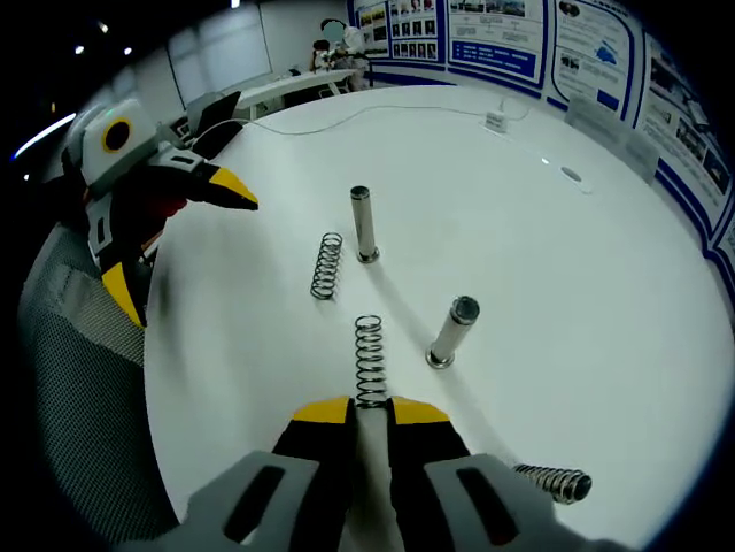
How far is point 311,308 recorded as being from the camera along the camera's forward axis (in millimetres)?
161

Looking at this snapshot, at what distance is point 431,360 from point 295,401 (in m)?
0.083

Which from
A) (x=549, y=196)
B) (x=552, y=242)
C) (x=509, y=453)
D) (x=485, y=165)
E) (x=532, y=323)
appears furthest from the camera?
(x=485, y=165)

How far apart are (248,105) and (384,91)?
4.862 feet

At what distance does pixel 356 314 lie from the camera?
156 mm

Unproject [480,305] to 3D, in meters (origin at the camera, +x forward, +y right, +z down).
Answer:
(0.153, 0.074, 0.015)

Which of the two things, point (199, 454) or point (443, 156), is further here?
point (443, 156)

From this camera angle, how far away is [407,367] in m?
0.134

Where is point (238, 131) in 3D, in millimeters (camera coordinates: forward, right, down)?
(488, -361, -411)

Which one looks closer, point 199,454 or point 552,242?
point 199,454

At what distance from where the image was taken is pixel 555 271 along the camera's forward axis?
16.3 cm

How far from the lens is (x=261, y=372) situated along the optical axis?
136 millimetres

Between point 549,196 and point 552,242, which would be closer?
point 552,242

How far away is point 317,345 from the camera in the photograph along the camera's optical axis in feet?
0.477

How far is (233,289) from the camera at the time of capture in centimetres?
17.6

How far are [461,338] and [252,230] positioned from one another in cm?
21.2

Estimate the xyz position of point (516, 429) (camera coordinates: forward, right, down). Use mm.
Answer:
(103, 83, 84)

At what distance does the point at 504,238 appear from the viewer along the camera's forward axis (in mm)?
187

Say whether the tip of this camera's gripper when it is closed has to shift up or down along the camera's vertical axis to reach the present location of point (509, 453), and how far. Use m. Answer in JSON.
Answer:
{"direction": "down", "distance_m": 0.034}

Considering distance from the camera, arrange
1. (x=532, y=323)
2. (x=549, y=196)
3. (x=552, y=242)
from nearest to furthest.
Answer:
(x=532, y=323) → (x=552, y=242) → (x=549, y=196)

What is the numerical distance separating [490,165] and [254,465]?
1.167 ft

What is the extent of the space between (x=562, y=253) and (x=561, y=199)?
11.0cm

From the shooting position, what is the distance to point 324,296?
0.534 ft

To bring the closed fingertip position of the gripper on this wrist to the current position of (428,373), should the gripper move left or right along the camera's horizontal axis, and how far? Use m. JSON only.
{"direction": "right", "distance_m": 0.029}

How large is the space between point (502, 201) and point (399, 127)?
24.7 cm

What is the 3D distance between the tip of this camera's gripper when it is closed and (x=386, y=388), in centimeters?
0.6

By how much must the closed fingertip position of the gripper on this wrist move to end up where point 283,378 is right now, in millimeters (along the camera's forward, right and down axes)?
(8, -58, -4)
